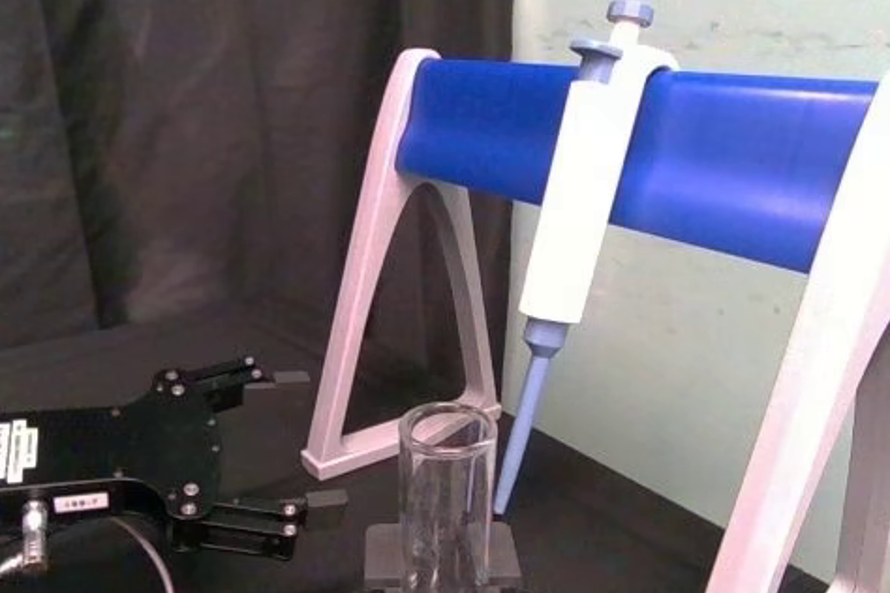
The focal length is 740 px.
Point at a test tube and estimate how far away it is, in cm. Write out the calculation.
Pixel: (447, 438)
Edges: (402, 550), (487, 550)
Apparent size = 487 - 402 = 85 px
Physical size ≈ 1.6 cm
Distance = focal length * physical size / apparent size = 740 * 1.6 / 85 = 13.9 cm
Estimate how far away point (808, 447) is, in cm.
25.4
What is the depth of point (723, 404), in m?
0.764
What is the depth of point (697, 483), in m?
0.814
